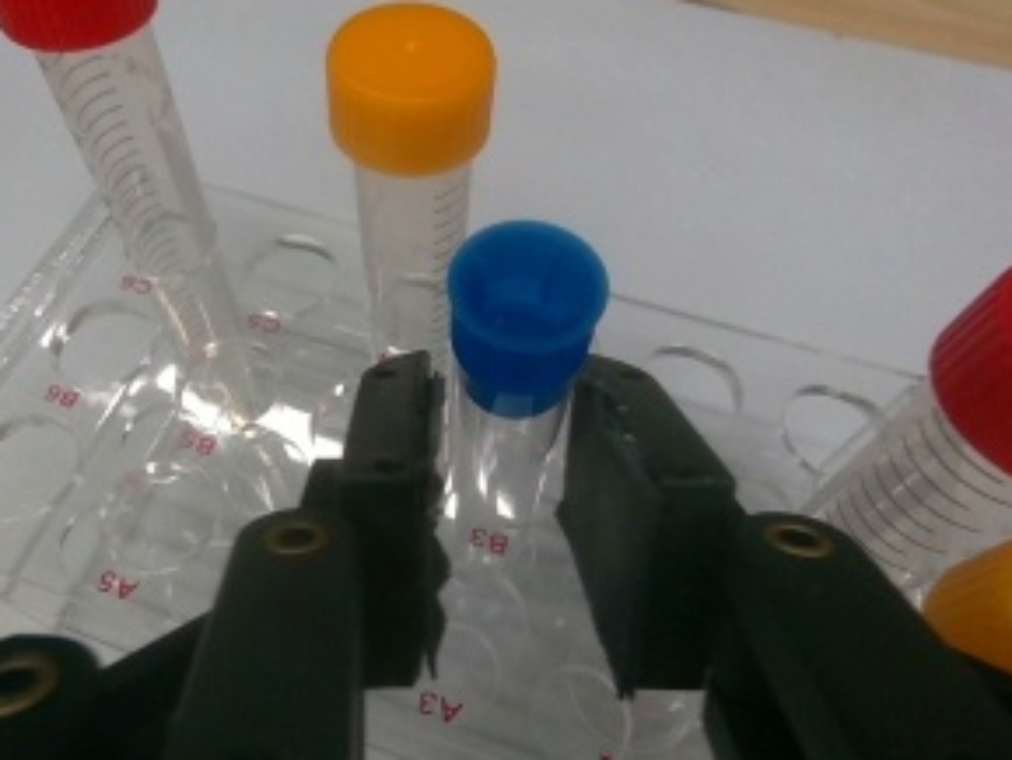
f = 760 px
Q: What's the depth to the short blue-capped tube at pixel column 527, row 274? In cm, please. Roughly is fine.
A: Roughly 7 centimeters.
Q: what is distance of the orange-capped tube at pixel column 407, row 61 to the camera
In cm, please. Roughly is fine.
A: Depth: 9 centimeters.
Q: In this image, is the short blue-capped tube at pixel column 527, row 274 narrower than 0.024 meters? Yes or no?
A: Yes.
